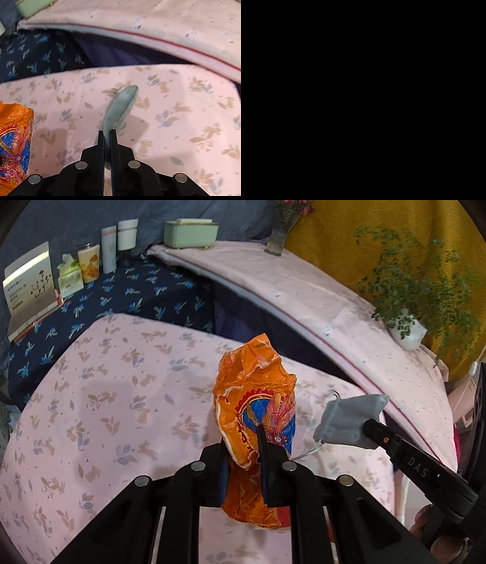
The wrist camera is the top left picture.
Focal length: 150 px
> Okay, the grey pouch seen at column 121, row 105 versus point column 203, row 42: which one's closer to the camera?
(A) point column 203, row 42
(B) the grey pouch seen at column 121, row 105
(B) the grey pouch seen at column 121, row 105
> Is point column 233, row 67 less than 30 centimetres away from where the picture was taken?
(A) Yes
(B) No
(A) Yes
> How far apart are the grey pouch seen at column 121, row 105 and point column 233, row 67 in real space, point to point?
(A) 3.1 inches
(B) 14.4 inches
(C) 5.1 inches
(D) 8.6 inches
(D) 8.6 inches
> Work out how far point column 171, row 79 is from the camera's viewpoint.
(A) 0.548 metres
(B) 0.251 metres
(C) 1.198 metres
(B) 0.251 metres
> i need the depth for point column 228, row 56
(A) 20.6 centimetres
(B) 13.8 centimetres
(A) 20.6 centimetres
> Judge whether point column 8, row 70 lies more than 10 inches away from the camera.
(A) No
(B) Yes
(B) Yes
